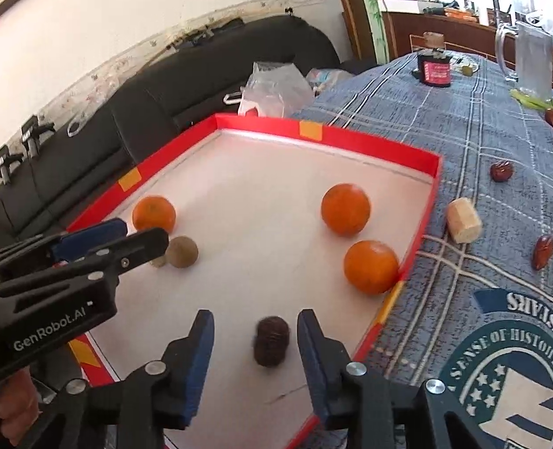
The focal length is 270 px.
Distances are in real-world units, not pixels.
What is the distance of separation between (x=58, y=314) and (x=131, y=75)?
119.4 cm

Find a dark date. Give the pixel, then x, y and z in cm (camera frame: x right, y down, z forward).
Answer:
(271, 341), at (-0.2, 5.7, 12.6)

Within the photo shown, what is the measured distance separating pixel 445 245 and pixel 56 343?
0.216 m

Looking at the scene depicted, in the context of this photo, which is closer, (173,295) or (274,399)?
(274,399)

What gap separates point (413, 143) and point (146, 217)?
258 millimetres

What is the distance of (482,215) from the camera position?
0.166 m

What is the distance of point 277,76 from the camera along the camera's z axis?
0.702 m

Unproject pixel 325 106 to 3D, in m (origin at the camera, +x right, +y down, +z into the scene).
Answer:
(0.065, -0.155, 0.328)

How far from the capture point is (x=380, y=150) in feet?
0.712

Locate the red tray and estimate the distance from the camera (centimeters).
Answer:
(257,253), 18.1 centimeters

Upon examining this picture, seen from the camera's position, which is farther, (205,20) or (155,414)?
(205,20)

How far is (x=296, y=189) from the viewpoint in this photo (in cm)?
22.0

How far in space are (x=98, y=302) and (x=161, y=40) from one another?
128.8 cm

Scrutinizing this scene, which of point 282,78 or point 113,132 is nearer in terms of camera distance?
point 282,78

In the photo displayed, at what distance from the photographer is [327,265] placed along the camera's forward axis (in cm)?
16.4

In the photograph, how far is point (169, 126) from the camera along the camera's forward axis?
90.3 centimetres

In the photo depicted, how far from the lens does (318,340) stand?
9.1 cm

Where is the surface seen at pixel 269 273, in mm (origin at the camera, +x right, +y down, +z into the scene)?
(-4, 30, 168)

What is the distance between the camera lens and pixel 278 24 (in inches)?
38.92
